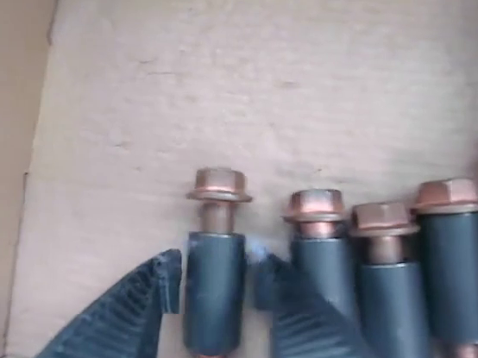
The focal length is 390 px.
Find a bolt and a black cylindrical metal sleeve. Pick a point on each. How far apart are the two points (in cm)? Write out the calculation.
Bolt: pixel (314, 211), depth ≈ 11.8 cm
Black cylindrical metal sleeve: pixel (216, 262), depth ≈ 12.2 cm
Offset in the image plane ≈ 3.4 cm
Depth offset = 12.2 - 11.8 = 0.4 cm
Total distance = sqrt(offset in the image plane^2 + depth offset^2) = sqrt(3.4^2 + 0.4^2) = 3.4 cm
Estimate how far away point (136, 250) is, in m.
0.14
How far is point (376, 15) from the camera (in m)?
0.14
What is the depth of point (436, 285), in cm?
11.4
